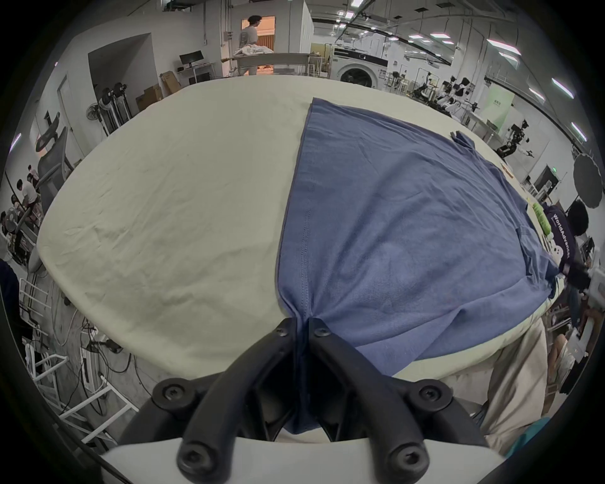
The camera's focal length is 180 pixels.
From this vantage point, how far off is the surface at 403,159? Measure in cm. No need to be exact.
24 cm
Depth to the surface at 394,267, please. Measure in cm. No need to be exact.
17 cm
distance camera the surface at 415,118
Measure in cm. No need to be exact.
41 cm
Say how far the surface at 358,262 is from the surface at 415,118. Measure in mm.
579 mm
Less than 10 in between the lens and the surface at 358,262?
yes
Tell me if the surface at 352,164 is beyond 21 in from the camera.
no
